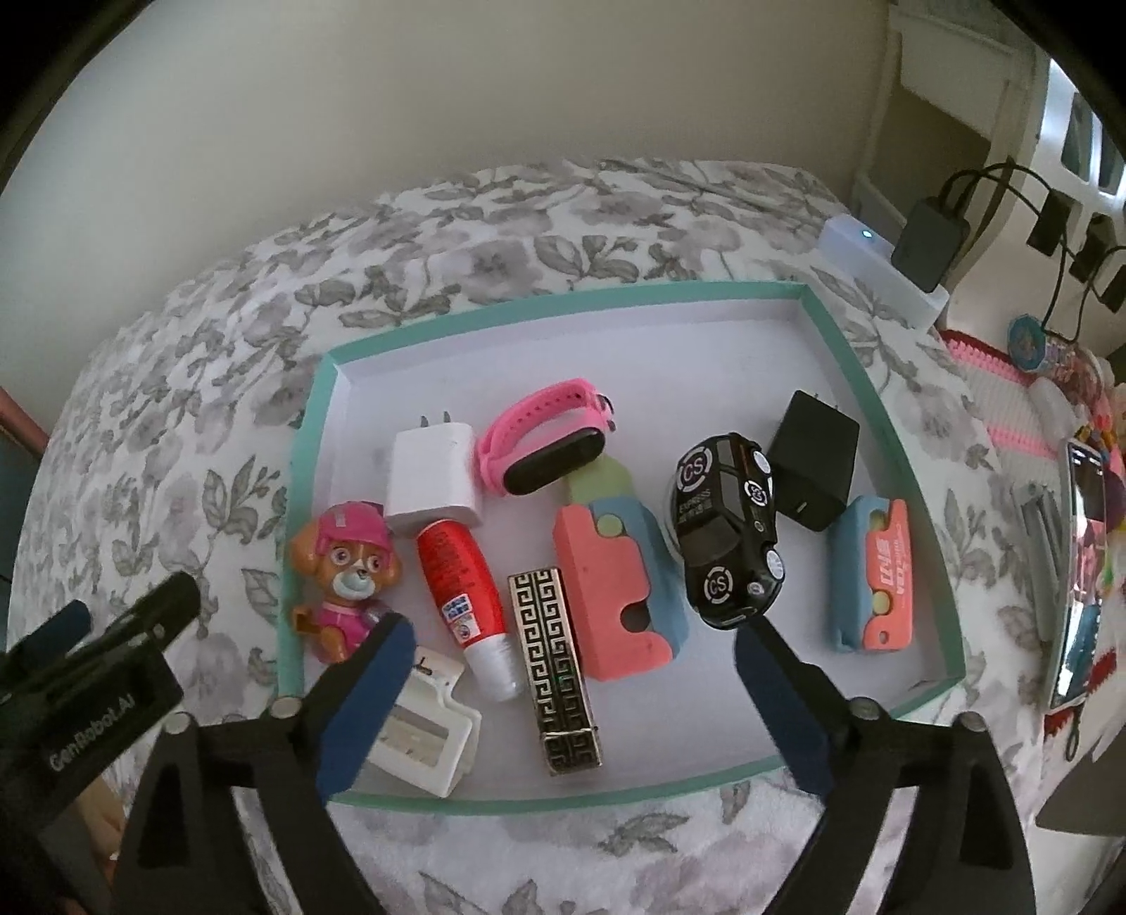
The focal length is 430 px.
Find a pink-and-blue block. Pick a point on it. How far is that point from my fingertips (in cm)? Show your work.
Where the fingertips would meet: pixel (574, 615), depth: about 12.9 cm
Pink-and-blue block: pixel (613, 585), depth: about 15.8 cm
Ahead = object depth - fingertip depth = 15.8 - 12.9 = 2.9 cm
Right of the fingertips: about 1.5 cm
Down from the fingertips: about -0.4 cm
Straight-line distance = sqrt(ahead^2 + right^2 + down^2) = sqrt(2.9^2 + 1.5^2 + (-0.4)^2) = 3.3 cm
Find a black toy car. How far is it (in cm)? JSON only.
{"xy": [729, 543], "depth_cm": 12.9}
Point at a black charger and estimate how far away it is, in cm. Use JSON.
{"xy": [813, 469], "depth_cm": 16.0}
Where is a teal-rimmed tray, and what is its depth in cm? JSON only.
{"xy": [317, 437], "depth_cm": 20.5}
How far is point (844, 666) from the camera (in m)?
0.154
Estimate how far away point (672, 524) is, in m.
0.168
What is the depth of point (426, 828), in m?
0.141
